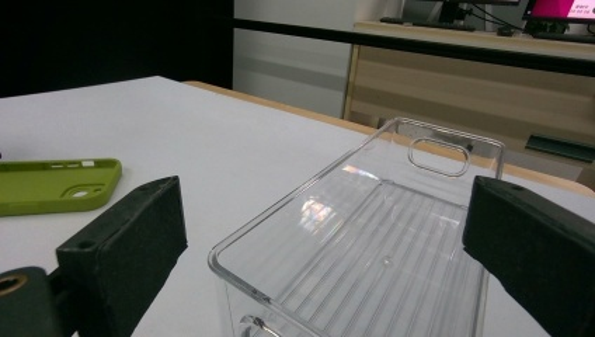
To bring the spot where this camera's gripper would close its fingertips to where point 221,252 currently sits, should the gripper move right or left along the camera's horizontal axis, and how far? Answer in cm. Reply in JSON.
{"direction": "left", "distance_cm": 4.2}

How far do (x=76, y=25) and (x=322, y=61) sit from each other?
105.2 centimetres

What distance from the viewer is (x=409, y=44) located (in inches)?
40.93

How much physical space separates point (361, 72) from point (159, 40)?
98.0 centimetres

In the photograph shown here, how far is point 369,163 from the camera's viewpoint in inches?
10.93

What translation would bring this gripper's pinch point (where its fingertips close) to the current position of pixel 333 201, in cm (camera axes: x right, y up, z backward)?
(1.9, -1.9, -11.7)

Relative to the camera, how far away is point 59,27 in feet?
3.639

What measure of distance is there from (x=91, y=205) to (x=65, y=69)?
1.221m

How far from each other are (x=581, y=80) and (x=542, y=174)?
96.1 cm

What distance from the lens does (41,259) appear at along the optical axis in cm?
20.3

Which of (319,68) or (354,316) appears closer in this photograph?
(354,316)

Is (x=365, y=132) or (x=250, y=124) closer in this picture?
(x=250, y=124)

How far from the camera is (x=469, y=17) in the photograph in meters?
1.747

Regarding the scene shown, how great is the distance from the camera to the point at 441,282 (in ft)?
0.696

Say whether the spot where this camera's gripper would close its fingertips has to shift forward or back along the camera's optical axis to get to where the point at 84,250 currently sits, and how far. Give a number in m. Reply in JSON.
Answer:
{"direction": "back", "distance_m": 0.058}

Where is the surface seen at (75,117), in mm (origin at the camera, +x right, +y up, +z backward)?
(-320, 73, -437)

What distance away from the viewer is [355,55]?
147.4cm

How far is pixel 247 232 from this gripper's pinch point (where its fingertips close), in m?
0.052

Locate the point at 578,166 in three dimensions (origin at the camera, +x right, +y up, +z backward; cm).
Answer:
(108.0, 0.6, -115.8)

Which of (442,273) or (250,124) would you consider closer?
(442,273)

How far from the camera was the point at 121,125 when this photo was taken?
0.423 meters

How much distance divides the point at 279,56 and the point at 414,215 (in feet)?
5.122

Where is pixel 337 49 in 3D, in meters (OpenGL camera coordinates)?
(0.201, 0.581, -1.496)

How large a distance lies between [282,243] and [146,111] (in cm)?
40.6

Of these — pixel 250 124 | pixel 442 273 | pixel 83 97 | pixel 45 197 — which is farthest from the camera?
pixel 83 97

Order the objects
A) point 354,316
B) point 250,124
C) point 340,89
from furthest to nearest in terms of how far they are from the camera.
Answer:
point 340,89 > point 250,124 > point 354,316

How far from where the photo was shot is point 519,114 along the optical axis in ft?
3.929
